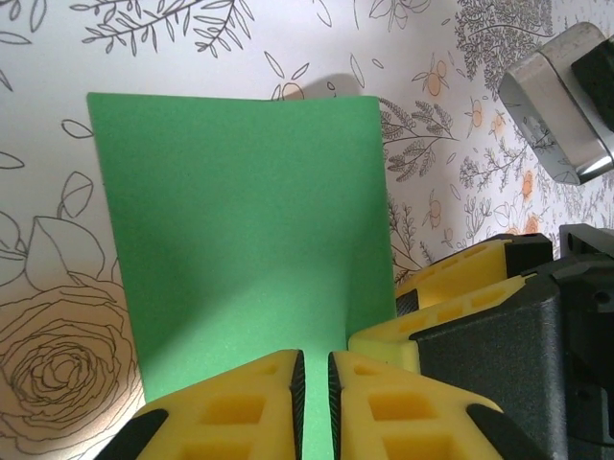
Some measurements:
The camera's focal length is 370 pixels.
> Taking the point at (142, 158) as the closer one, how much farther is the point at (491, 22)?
around 12.2 cm
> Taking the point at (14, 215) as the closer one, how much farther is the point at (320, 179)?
around 5.2 cm
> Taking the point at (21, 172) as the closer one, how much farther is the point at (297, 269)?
around 4.9 cm
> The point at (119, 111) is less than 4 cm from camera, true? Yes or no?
no
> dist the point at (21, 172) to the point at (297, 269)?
around 7.9 cm
